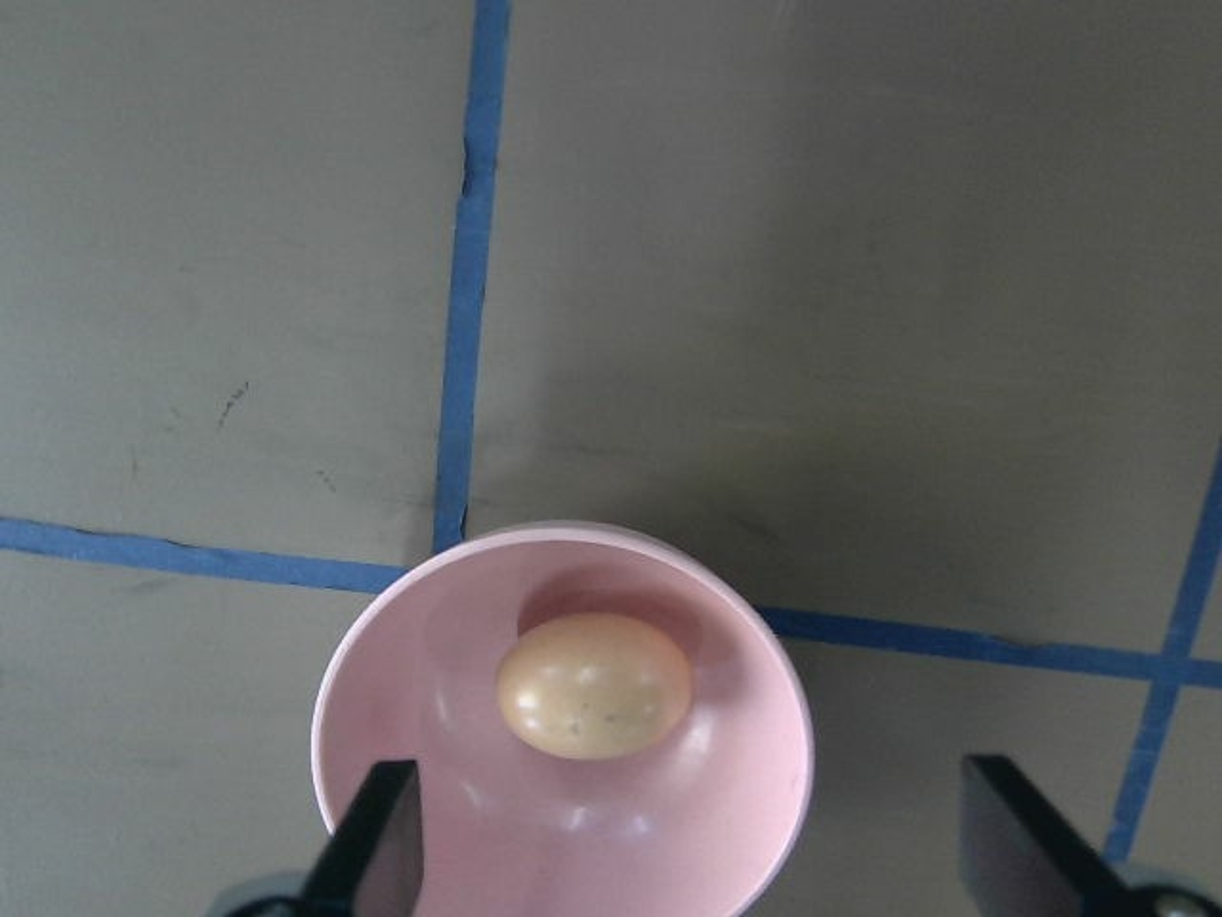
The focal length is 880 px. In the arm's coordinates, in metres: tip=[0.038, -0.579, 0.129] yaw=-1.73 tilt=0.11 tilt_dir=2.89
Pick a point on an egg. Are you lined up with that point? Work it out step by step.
Egg: pixel (592, 686)
Going straight down, the gripper lands at: (662, 586)
Gap right in the picture ≈ -0.020 m
Gap up in the picture ≈ -0.026 m
Picture right, in the arm's axes = (cos(yaw), sin(yaw)) = (cos(-1.73), sin(-1.73)) = (-0.159, -0.987)
Picture up, in the arm's axes = (-sin(yaw), cos(yaw)) = (0.987, -0.159)
Move = gap right × picture right + gap up × picture up = -0.020 × (-0.159, -0.987) + (-0.026) × (0.987, -0.159) = (-0.022, 0.024) m
New position = tip + move = (0.038, -0.579) + (-0.022, 0.024) = (0.016, -0.555) m
Distance to move = √((-0.022)² + 0.024²) = 0.033 m
Lined up (within 0.02 m)? 0.033 ≥ 0.02, so no
